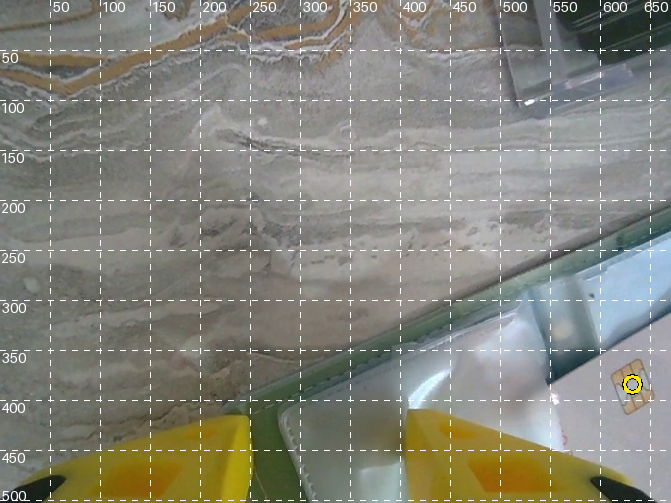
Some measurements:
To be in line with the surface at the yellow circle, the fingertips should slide 7.3cm right.
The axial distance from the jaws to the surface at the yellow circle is 1.3cm.
